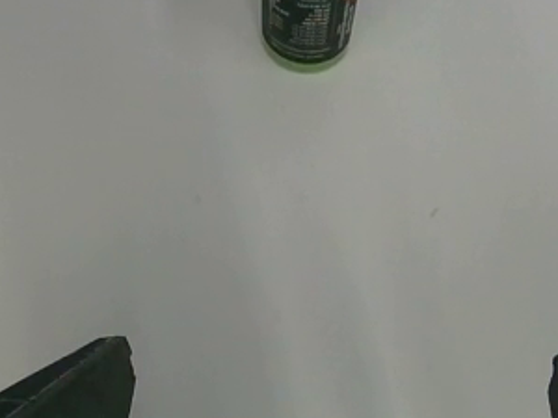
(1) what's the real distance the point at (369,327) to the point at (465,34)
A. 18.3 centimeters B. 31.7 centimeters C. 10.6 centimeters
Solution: A
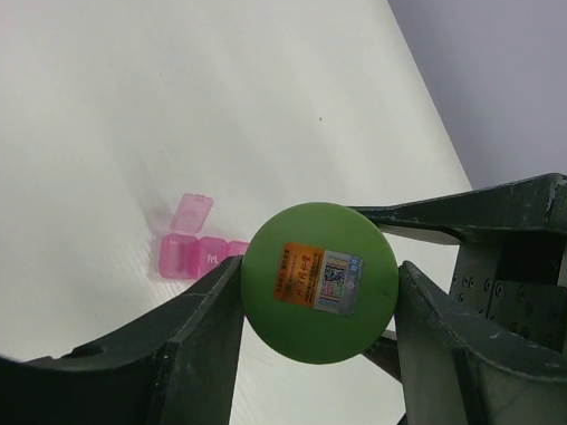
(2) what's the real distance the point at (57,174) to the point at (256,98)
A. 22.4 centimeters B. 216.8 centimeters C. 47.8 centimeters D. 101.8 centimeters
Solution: A
